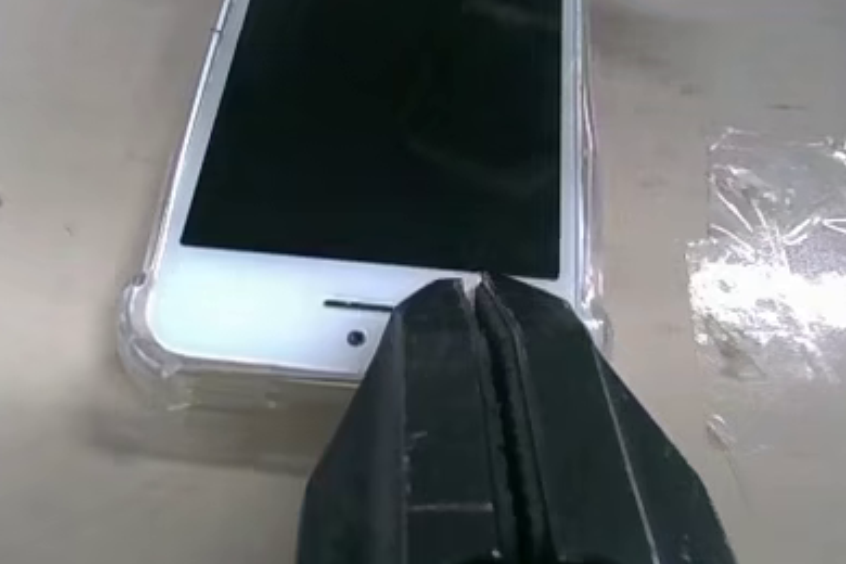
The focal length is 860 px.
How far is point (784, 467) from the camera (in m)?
0.104
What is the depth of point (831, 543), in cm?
9.8
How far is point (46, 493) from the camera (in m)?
0.102
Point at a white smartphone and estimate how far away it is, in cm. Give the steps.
Position in the image: (380, 144)
Edges: (199, 87), (582, 107)
Span in pixels = √((582 − 199)² + (107 − 87)²) = 384 px
Physical span ≈ 5.6 cm
Distance = focal length × physical span / span in pixels = 860 × 5.6 / 384 = 12.5 cm
